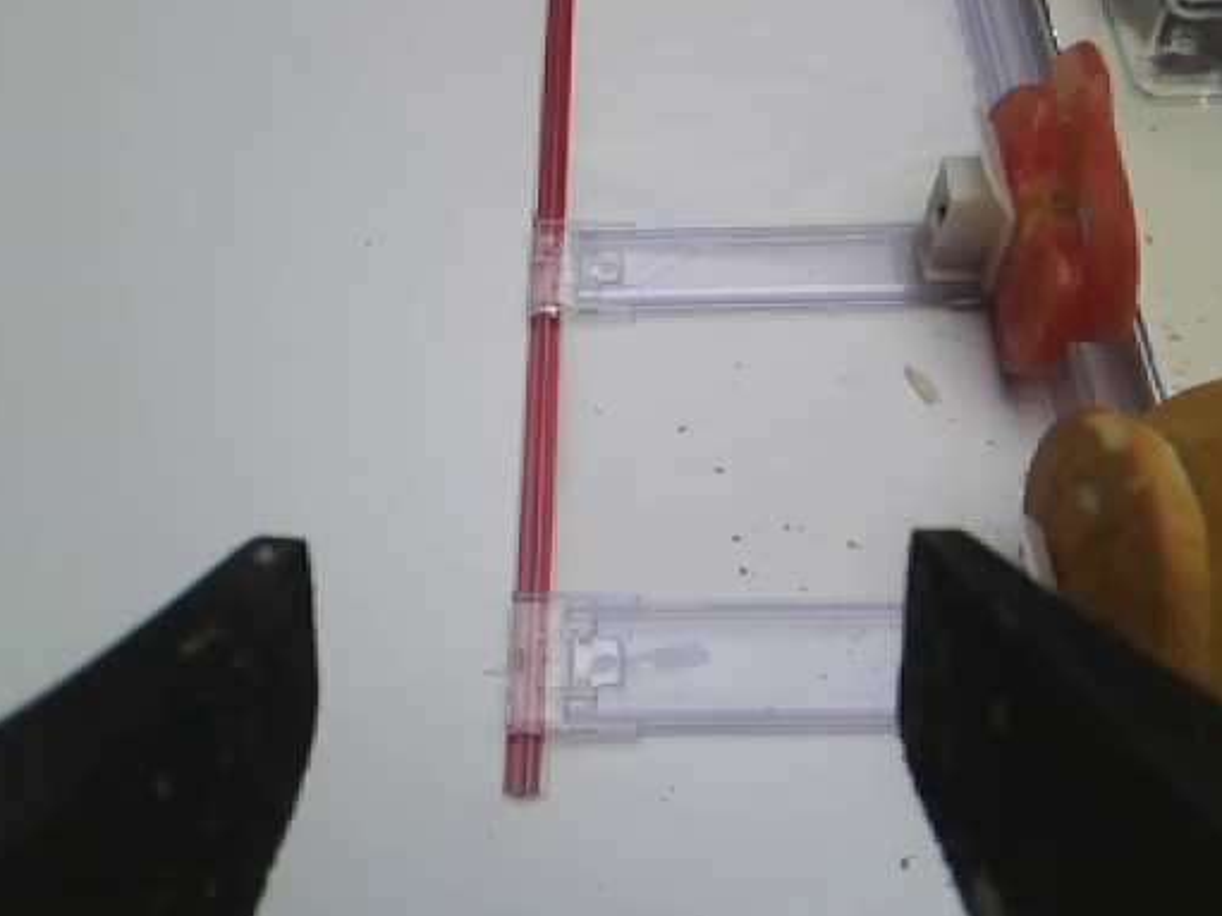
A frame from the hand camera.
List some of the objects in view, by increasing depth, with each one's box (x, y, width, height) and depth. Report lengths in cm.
- bread bun: [1026, 407, 186, 265], 26.3 cm
- clear plastic rail: [507, 598, 395, 139], 33.0 cm
- red tomato slice: [1074, 134, 64, 208], 33.0 cm
- red tomato slice: [992, 220, 94, 155], 34.2 cm
- red tomato slice: [990, 86, 79, 136], 36.1 cm
- clear plastic rail: [531, 222, 449, 94], 40.7 cm

